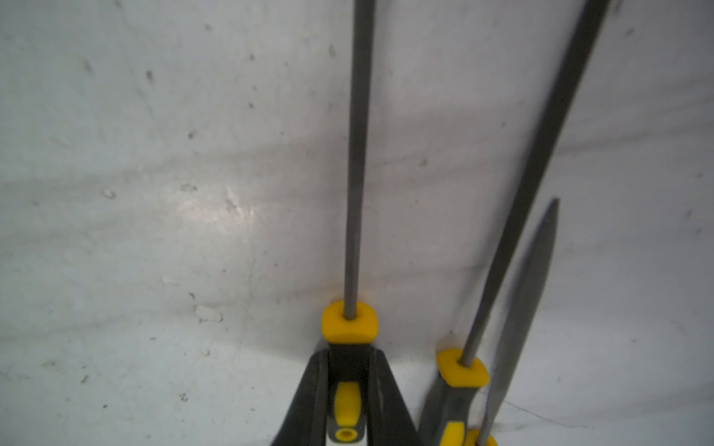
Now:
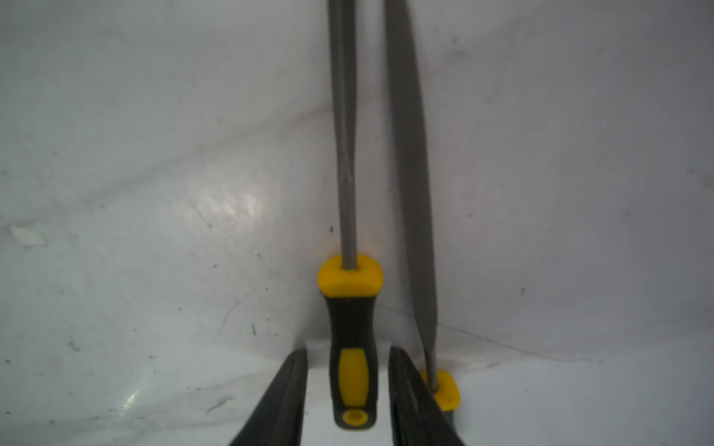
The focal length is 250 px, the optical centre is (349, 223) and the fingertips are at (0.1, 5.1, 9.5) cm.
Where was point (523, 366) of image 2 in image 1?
[541, 429]
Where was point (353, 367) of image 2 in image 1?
[453, 436]
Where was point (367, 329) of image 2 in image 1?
[468, 407]
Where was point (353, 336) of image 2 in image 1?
[459, 412]
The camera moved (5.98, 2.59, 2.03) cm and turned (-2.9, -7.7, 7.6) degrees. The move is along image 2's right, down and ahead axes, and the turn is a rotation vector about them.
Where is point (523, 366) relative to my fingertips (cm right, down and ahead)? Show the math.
Same point in image 1: (541, 429)
Lens distortion: small
Corrected for the turn = (541, 429) rotated by (2.9, 7.7, -7.6) degrees = (620, 402)
Shift in x = 620 - 523 = 97 px
Pixels from centre = 620 - 349 = 271 px
Depth = (focal length * move right - pixels from centre * move ahead) / shift = (250 * 5.98 - 271 * 2.03) / 97 = (1495 - 550.13) / 97 = 944.87 / 97 = 9.7 cm
Right of the camera ≈ 6.7 cm
Down from the camera ≈ 5.2 cm
Offset = (right, down, depth) - fingertips = (6.7, 5.2, 9.7) - (0.1, 5.1, 9.5) = (6.6, 0.1, 0.2) cm
Between the fingers? no
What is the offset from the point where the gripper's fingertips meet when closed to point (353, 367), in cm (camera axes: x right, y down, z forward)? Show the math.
Same point in image 1: (453, 436)
Lens distortion: small
Corrected for the turn = (453, 436) rotated by (2.9, 7.7, -7.6) degrees = (518, 412)
Shift in x = 518 - 353 = 165 px
Pixels from centre = 518 - 349 = 169 px
Depth = (focal length * move right - pixels from centre * move ahead) / shift = (250 * 5.98 - 169 * 2.03) / 165 = (1495 - 343.07) / 165 = 1151.93 / 165 = 7.0 cm
Right of the camera ≈ 0.1 cm
Down from the camera ≈ 3.8 cm
Offset = (right, down, depth) - fingertips = (0.1, 3.8, 7.0) - (0.1, 5.1, 9.5) = (0.0, -1.3, -2.5) cm
Between the fingers? no
